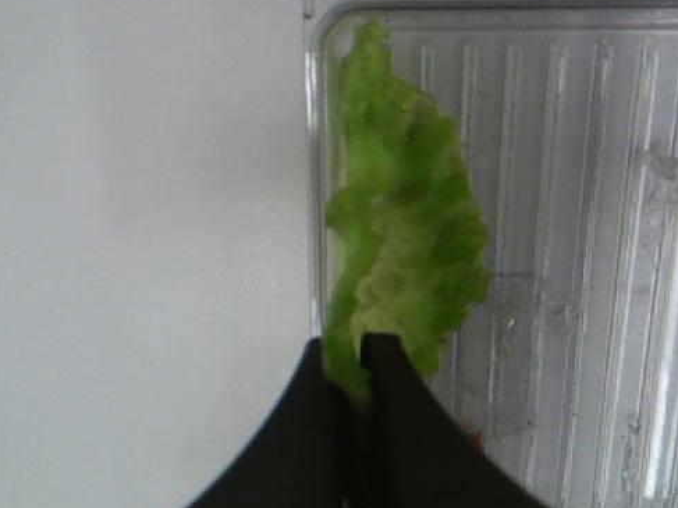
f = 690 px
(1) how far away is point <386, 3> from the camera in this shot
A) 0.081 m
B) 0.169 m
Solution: B) 0.169 m
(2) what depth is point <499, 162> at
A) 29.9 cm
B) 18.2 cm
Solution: B) 18.2 cm
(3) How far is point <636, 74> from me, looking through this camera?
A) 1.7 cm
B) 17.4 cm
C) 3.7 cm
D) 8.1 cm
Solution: B) 17.4 cm
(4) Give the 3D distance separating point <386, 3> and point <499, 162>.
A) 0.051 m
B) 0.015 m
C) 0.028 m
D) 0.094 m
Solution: A) 0.051 m
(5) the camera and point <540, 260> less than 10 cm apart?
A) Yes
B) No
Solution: B) No
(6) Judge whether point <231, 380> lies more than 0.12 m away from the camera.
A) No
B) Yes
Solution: B) Yes
